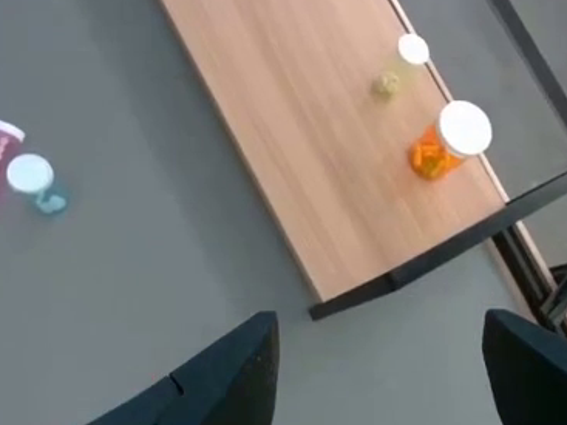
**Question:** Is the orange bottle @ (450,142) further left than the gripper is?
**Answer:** No.

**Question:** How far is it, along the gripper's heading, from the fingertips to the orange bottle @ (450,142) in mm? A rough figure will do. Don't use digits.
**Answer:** Two hundred eighty-four millimetres.

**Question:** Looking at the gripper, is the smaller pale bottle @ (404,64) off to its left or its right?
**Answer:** Right.

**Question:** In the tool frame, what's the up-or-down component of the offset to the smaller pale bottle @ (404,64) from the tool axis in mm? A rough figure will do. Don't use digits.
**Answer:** Up by fifty-five millimetres.

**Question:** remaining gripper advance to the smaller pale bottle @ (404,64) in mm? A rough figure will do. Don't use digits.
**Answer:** Three hundred twenty-four millimetres.

